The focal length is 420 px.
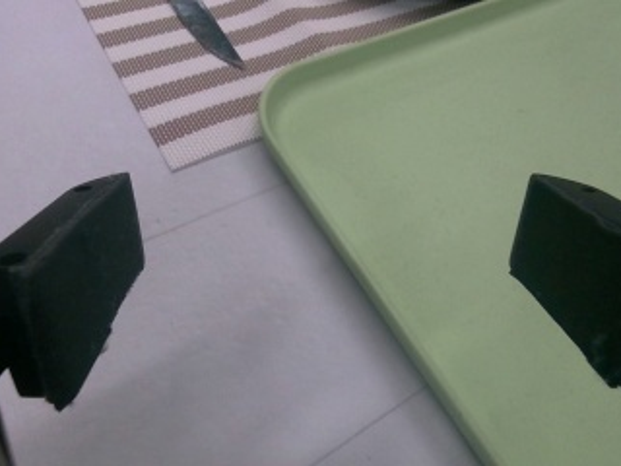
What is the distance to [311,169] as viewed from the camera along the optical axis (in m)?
0.175

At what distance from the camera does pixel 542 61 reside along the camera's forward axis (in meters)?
0.228

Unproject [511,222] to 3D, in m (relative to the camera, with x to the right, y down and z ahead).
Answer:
(0.082, -0.004, 0.174)

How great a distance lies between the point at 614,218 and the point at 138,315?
0.132 metres

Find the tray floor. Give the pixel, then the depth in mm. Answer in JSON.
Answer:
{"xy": [472, 146], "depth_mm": 192}

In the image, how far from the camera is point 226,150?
176 mm

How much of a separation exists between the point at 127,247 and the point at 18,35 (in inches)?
6.97

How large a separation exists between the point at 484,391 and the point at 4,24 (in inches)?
10.38

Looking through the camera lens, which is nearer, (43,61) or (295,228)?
(295,228)

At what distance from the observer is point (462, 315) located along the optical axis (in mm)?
153

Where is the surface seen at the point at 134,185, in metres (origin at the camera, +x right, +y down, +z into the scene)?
(-0.069, -0.019, 0.164)

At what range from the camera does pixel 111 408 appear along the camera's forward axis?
12.5 centimetres

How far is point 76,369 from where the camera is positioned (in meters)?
0.071

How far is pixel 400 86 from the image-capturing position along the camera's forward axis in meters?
0.205

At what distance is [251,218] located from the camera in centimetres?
16.3

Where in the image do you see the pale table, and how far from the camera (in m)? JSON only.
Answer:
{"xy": [6, 117], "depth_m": 0.173}

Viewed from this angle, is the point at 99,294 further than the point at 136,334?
No

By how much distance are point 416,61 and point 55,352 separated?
207 mm

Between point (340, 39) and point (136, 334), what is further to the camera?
point (340, 39)
